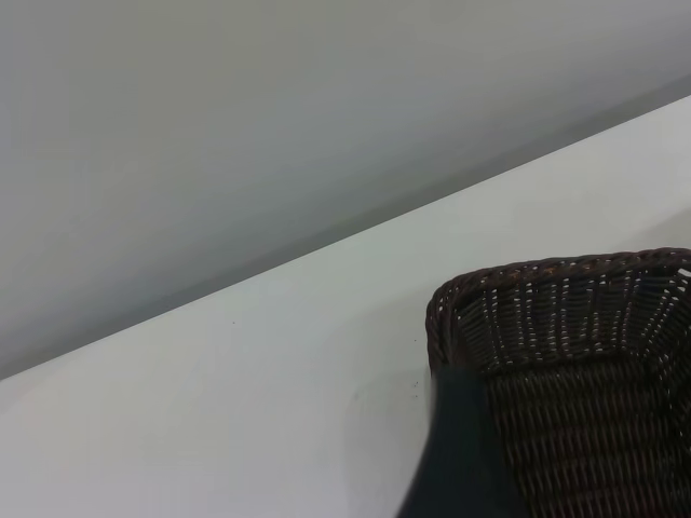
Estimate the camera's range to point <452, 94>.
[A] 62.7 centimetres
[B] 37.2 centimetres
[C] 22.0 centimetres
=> [A] 62.7 centimetres
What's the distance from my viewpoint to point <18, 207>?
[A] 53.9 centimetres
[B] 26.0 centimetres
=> [A] 53.9 centimetres
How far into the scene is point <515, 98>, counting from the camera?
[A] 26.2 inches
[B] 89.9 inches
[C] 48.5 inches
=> [A] 26.2 inches
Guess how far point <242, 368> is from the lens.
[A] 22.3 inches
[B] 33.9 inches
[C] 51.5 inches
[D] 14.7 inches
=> [A] 22.3 inches
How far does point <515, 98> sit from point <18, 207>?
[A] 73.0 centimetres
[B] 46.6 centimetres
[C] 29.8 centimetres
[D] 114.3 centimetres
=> [B] 46.6 centimetres
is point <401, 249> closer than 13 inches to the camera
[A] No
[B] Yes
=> [A] No
